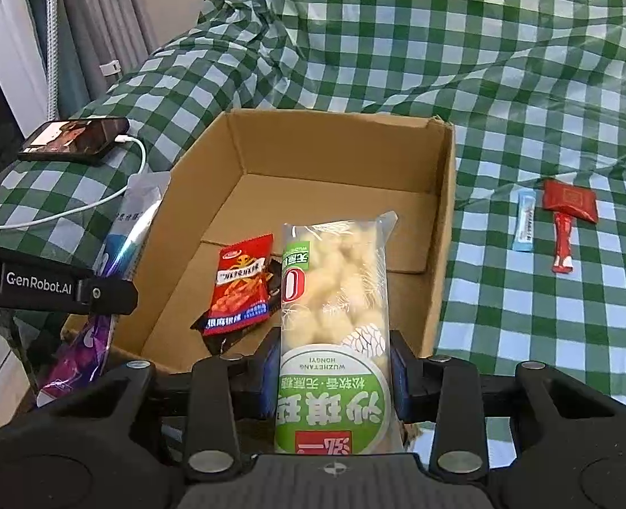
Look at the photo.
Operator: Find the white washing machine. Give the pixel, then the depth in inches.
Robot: This photo doesn't show any white washing machine.
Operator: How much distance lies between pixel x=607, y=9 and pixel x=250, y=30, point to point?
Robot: 24.0 in
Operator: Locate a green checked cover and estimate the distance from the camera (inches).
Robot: x=566, y=48, 19.1 in
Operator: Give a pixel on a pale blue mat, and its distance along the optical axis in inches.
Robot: I don't see a pale blue mat.
